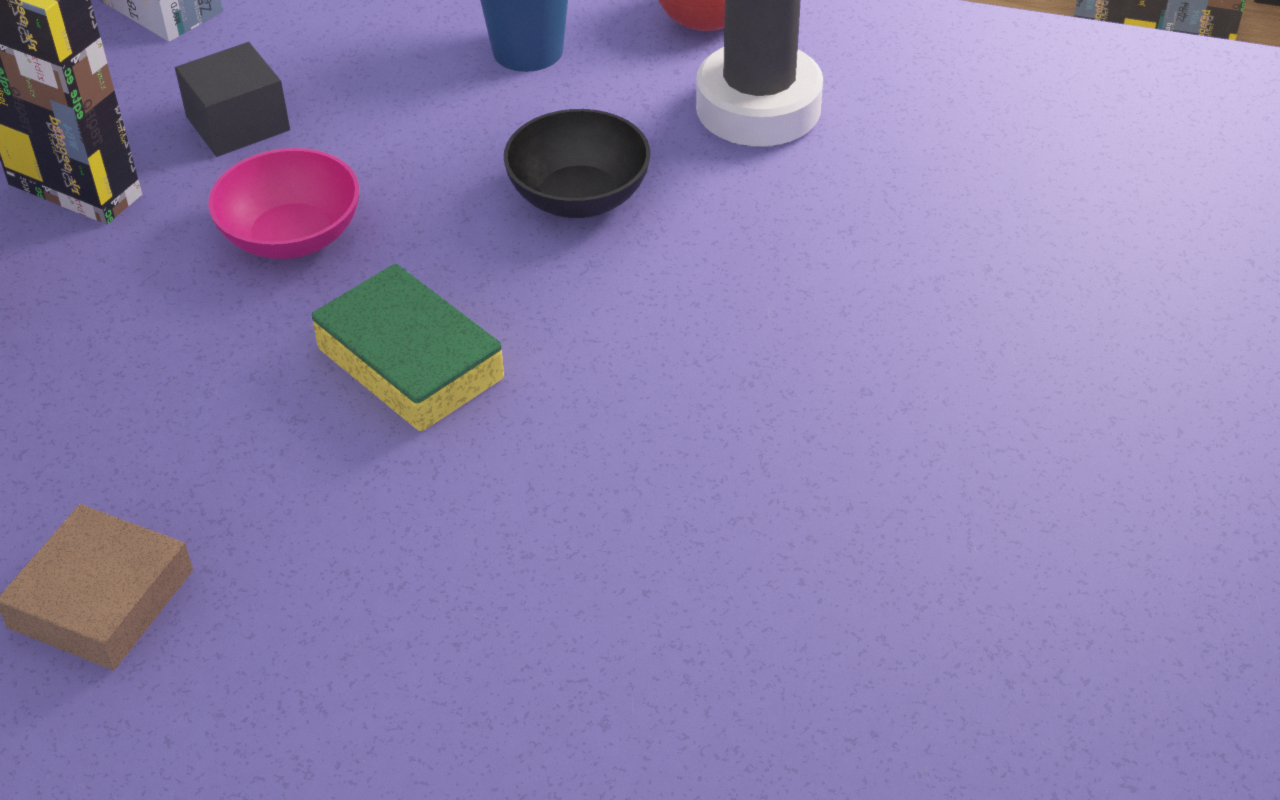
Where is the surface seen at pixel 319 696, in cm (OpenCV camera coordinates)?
(-18.0, 16.7, 103.3)

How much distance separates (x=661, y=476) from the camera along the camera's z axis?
1.144 meters

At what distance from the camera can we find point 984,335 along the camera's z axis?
1.229 metres

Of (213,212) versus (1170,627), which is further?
(213,212)

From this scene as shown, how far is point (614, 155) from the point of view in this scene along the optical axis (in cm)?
134.7

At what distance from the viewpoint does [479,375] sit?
118.3cm

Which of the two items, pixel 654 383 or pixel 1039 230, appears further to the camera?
pixel 1039 230

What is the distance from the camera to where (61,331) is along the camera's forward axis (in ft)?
4.076

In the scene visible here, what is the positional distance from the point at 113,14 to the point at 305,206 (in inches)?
12.38

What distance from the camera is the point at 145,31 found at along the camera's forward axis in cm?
148.6

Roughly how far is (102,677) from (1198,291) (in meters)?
0.755

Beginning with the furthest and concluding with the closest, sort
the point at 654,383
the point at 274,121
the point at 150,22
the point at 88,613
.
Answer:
the point at 150,22, the point at 274,121, the point at 654,383, the point at 88,613

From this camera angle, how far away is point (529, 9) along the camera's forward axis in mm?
1391

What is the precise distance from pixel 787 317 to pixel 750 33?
22.2 cm

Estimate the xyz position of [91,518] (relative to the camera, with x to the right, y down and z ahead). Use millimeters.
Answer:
(-325, 70, 1090)

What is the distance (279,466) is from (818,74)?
510mm

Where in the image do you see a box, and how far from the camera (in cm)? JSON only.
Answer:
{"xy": [95, 586], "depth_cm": 105.5}

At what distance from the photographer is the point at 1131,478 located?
113.9cm
